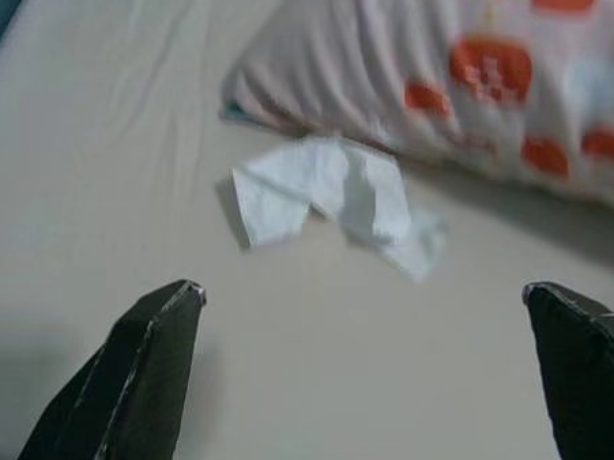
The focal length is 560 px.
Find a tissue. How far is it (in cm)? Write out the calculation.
Position in the image: (331, 199)
Endpoints: (231, 180), (437, 221)
Size in the image = √((437 − 231)² + (221 − 180)²) = 210 px
Real size ≈ 13.2 cm
Distance from the camera = focal length × real size ÷ size in the image = 560 × 13.2 ÷ 210 = 35.2 cm
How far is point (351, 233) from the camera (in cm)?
34.9
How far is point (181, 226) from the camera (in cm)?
36.2
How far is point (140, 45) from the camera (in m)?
0.45
